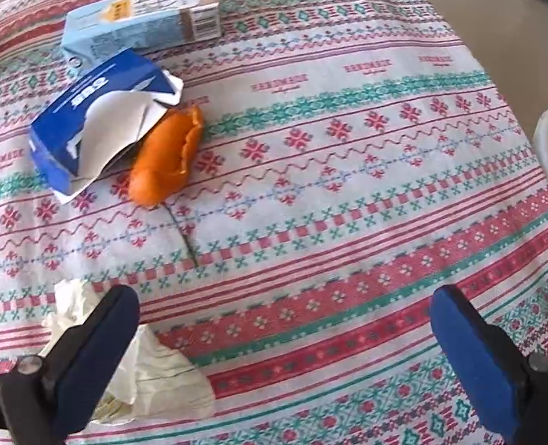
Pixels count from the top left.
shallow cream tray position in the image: Can't see any shallow cream tray.
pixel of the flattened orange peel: x=166, y=159
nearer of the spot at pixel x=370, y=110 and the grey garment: No grey garment in this image.
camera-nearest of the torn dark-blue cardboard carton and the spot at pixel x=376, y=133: The torn dark-blue cardboard carton.
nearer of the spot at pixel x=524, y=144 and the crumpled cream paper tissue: The crumpled cream paper tissue.
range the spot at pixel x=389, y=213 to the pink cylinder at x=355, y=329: Not in the image.
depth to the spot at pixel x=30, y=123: 21cm.
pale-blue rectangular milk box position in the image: x=143, y=20
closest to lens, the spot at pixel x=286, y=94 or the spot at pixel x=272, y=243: The spot at pixel x=272, y=243.
